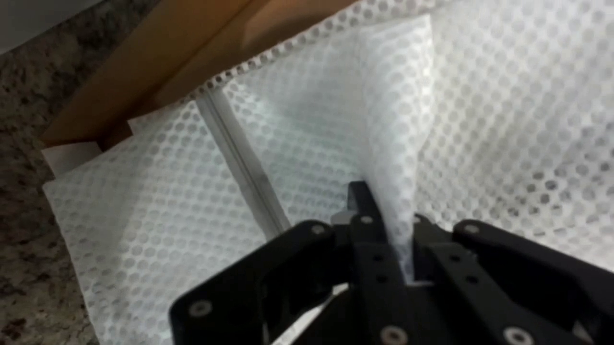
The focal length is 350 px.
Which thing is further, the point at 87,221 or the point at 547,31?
the point at 87,221

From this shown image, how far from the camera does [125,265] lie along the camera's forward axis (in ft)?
0.64

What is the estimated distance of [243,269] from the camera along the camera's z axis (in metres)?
0.10

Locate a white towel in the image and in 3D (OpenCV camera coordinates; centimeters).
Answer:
(398, 95), at (3.5, -3.0, 13.8)

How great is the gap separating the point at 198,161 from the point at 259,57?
6.3cm

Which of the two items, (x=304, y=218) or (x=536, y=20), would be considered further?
(x=304, y=218)

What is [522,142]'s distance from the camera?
15.0 cm

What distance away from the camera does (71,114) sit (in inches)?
8.36

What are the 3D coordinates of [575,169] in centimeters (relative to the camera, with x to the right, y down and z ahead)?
(11.0, -0.2, 14.5)

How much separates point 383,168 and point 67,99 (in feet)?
0.78

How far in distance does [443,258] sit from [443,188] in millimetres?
70

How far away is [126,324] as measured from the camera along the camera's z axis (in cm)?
19.1

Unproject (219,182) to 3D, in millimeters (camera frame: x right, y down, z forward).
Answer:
(-48, 5, 187)

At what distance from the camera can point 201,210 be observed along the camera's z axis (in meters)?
0.19

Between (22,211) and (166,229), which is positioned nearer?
(166,229)

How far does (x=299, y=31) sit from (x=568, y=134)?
0.450 feet

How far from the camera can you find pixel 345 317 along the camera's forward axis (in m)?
0.09

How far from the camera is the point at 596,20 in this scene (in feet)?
0.45
